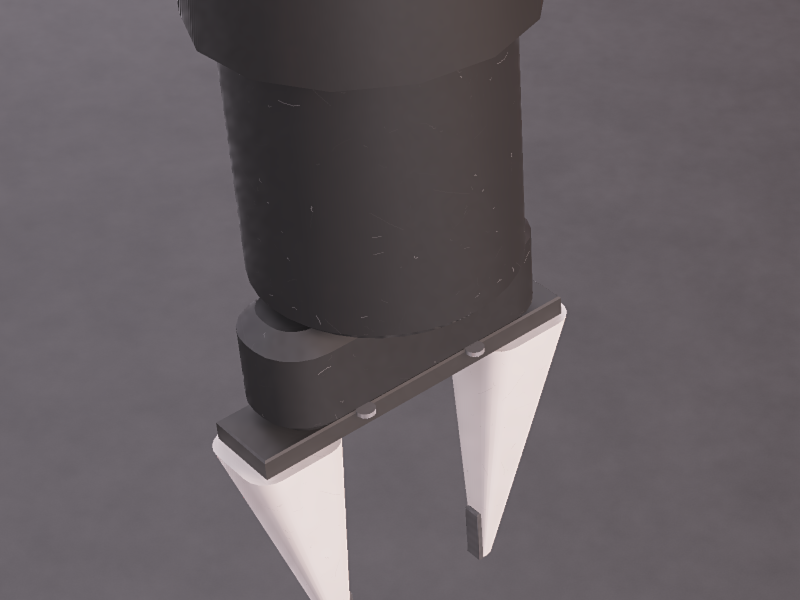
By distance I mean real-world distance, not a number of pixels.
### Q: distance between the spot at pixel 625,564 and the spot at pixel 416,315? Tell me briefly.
~68.7 centimeters

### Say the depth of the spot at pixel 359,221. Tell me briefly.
Roughly 41.6 centimeters from the viewpoint.

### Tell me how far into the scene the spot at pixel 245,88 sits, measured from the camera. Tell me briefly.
Somewhere near 41.0 centimeters.

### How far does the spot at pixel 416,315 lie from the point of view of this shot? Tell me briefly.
Estimated at 43.2 centimeters.

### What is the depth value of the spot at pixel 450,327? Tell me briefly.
Depth: 46.7 centimeters.

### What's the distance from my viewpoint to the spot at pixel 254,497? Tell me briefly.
Maybe 46.4 centimeters.

